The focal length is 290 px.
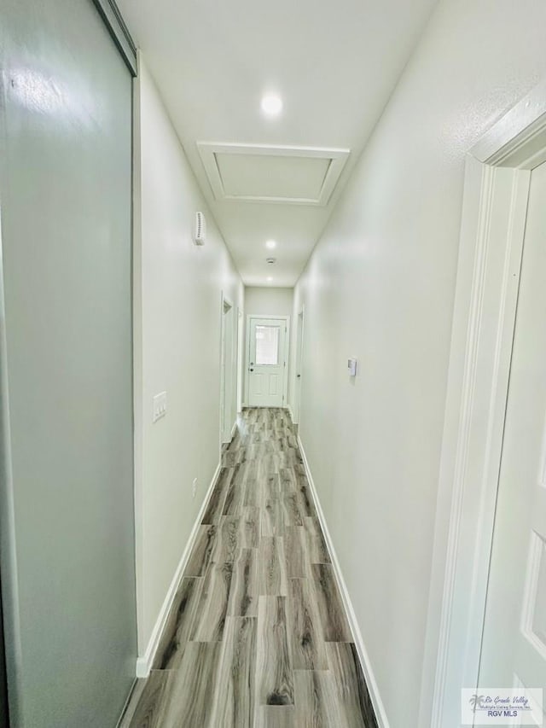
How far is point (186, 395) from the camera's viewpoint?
190 centimetres

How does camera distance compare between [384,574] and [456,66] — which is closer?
[456,66]

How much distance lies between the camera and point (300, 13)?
0.96 metres

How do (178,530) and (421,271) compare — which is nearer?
(421,271)

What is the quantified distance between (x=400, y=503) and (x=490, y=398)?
1.74ft

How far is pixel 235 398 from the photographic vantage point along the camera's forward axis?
5008 mm

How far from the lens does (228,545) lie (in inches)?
83.4

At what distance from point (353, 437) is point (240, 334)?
4.04 metres

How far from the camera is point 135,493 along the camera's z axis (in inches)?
48.8

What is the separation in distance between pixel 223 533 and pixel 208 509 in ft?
1.14

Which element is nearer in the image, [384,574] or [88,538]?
[88,538]

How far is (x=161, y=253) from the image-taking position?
139 cm

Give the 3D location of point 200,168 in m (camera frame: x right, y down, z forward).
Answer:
(-0.47, -1.25, 1.88)

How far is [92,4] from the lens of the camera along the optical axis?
880 mm

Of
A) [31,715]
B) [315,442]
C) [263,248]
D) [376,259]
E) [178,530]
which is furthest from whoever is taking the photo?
[263,248]

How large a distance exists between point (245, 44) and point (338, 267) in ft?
4.36

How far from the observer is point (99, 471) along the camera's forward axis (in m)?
0.97

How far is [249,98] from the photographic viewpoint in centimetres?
132

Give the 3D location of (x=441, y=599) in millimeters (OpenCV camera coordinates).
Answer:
(446, 623, 780)

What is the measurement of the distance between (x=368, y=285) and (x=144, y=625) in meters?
1.87

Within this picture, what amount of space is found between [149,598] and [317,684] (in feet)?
2.69

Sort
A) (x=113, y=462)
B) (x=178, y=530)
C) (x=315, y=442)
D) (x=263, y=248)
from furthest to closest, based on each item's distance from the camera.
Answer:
(x=263, y=248)
(x=315, y=442)
(x=178, y=530)
(x=113, y=462)

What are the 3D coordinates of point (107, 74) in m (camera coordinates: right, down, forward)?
(-0.54, -0.94, 0.96)
